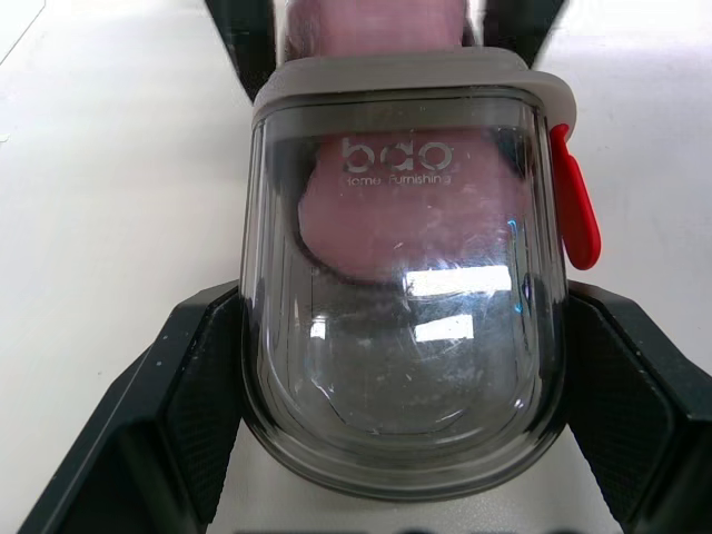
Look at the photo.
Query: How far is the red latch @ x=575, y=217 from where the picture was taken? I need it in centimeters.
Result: 10cm
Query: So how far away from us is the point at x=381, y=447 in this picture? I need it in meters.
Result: 0.08m
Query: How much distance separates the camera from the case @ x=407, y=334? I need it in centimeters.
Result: 8cm
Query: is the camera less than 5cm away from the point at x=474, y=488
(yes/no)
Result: no
